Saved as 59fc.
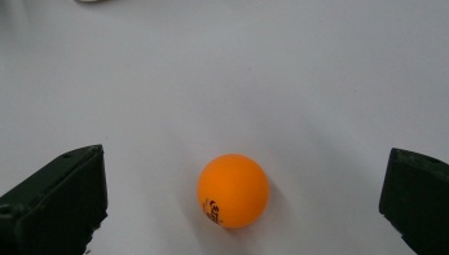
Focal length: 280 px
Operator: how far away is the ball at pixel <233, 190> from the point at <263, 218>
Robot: 1.6 inches
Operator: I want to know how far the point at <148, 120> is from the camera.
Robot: 8.3 inches
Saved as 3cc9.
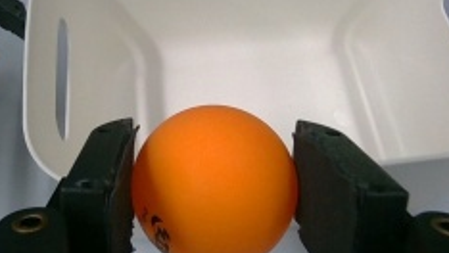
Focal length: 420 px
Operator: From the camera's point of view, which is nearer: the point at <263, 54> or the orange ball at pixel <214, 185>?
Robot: The orange ball at pixel <214, 185>
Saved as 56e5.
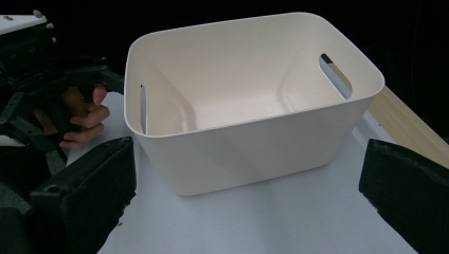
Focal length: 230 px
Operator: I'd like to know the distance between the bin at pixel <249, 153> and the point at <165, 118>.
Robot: 6.9 inches
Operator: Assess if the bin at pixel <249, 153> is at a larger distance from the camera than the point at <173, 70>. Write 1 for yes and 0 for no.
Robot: 0
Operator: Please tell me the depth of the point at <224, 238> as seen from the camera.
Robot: 11.1 inches
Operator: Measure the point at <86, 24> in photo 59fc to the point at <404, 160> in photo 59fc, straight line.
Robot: 11.7 inches
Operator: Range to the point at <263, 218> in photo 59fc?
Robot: 6.7 inches
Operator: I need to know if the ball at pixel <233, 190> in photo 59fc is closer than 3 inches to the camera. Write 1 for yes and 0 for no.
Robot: 0
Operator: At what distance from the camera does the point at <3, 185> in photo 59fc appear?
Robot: 7.3 inches
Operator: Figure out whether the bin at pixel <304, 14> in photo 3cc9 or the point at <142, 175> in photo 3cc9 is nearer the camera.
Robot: The point at <142, 175> in photo 3cc9
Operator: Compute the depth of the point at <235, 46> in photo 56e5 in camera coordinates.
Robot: 13.8 inches
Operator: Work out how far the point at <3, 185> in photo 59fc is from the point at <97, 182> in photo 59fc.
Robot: 6.2 inches
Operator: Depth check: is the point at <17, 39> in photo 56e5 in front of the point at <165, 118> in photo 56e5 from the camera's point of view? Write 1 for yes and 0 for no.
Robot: 1
